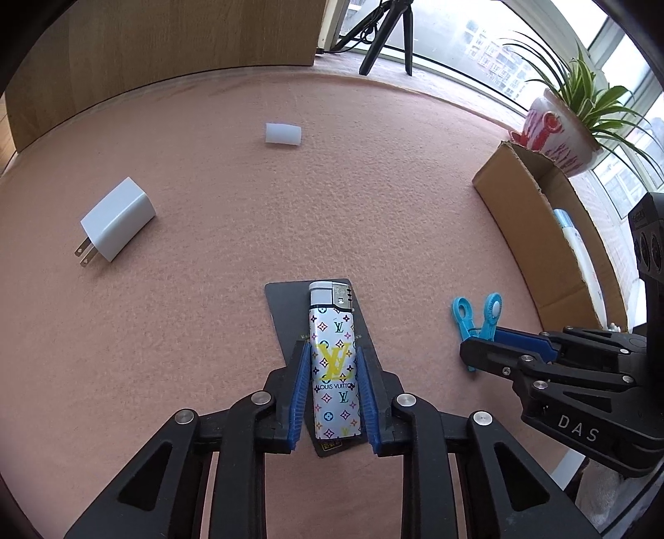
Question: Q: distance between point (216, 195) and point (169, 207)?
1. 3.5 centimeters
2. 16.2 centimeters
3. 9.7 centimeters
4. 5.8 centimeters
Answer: 1. 3.5 centimeters

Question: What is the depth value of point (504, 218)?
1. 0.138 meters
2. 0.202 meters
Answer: 2. 0.202 meters

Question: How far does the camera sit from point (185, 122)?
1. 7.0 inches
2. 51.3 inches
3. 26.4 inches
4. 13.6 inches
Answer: 1. 7.0 inches

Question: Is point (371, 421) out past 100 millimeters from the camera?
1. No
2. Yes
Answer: 1. No

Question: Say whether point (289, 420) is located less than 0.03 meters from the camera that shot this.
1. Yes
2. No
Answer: 2. No

